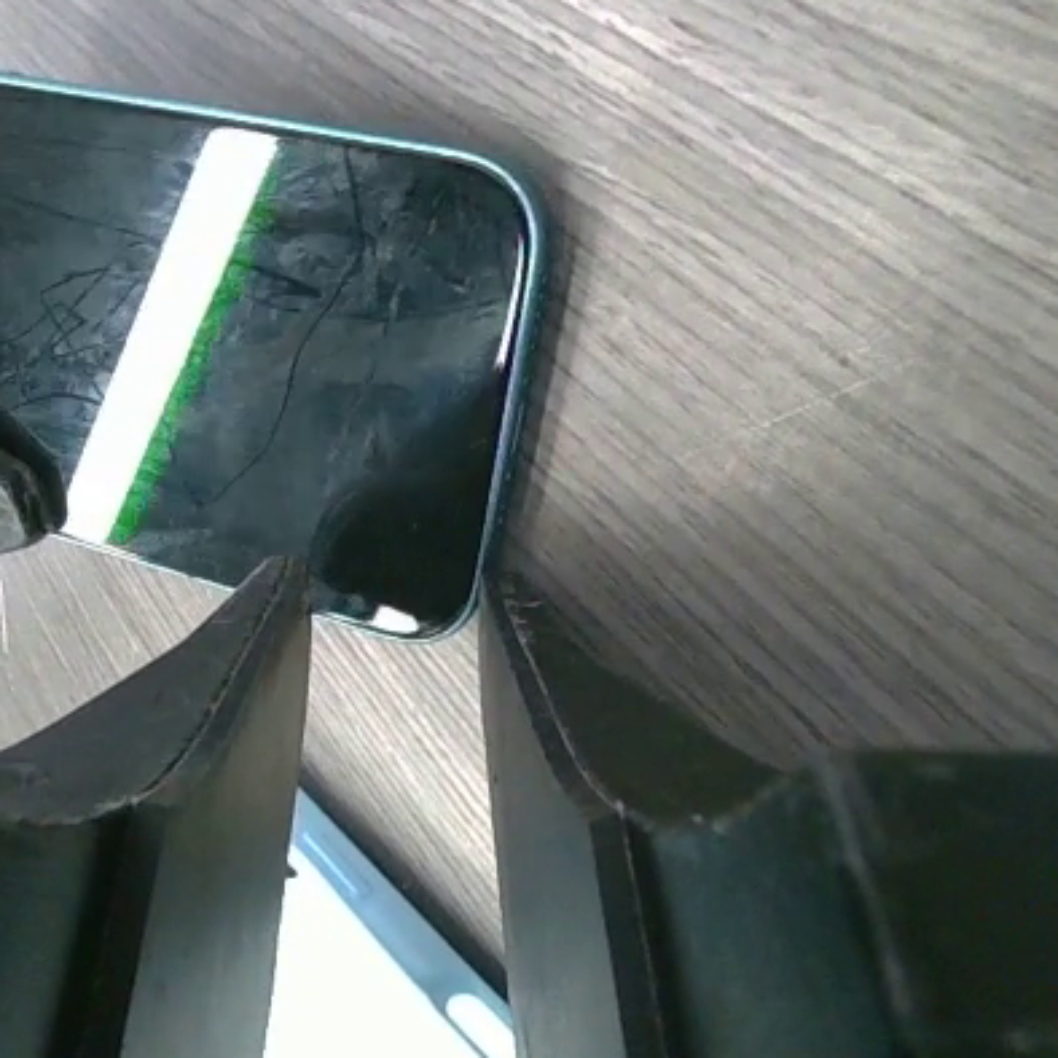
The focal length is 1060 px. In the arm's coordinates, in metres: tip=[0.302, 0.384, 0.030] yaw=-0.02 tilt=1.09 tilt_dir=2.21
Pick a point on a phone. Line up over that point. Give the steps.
Phone: pixel (275, 366)
Spot straight below the gripper: (419, 590)
Error right in the picture ≈ -0.015 m
Error up in the picture ≈ 0.033 m
Picture right, in the arm's axes = (cos(yaw), sin(yaw)) = (cos(-0.02), sin(-0.02)) = (1.000, -0.020)
Picture up, in the arm's axes = (-sin(yaw), cos(yaw)) = (0.020, 1.000)
Move = error right × picture right + error up × picture up = -0.015 × (1.000, -0.020) + 0.033 × (0.020, 1.000) = (-0.014, 0.033) m
Target = tip + move = (0.302, 0.384) + (-0.014, 0.033) = (0.288, 0.417) m
Length of the move = √((-0.014)² + 0.033²) = 0.036 m
Lined up to begin with (within 0.02 m)? 0.036 ≥ 0.02, so no
